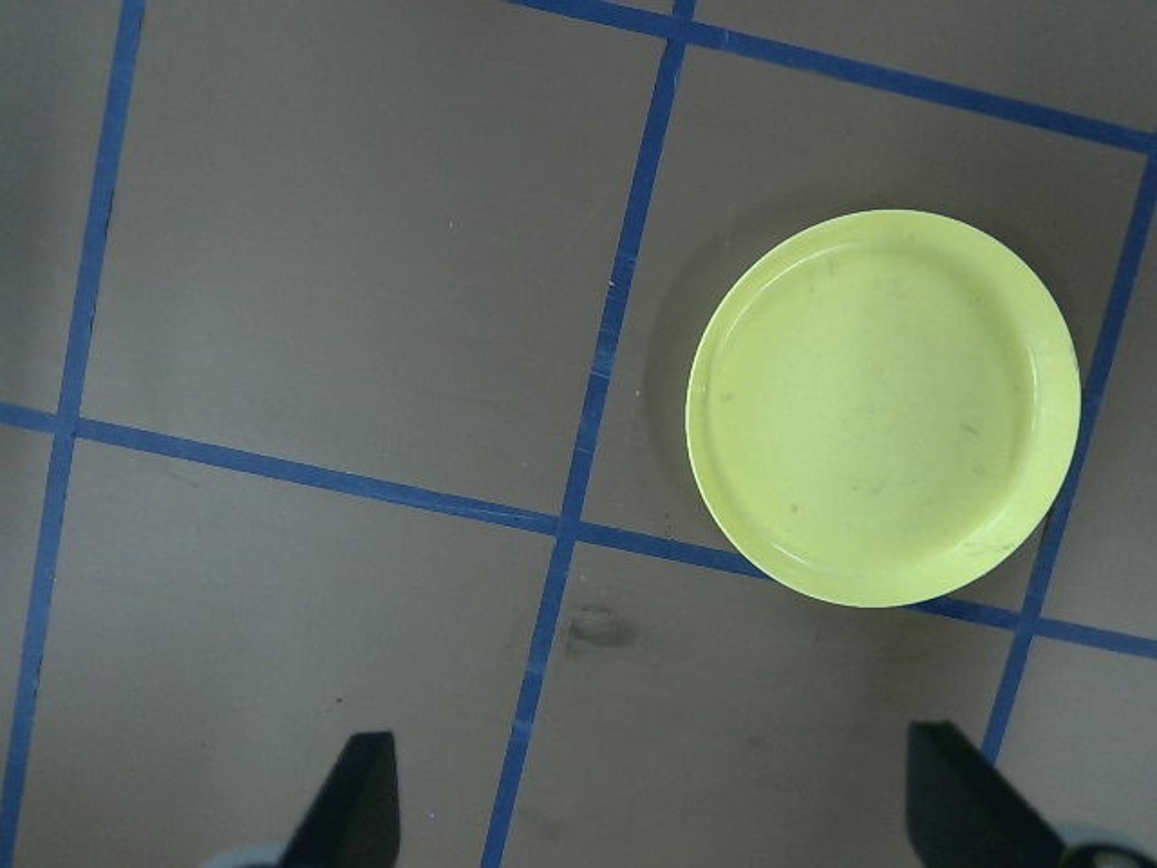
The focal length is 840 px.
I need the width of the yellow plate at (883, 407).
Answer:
0.184 m.
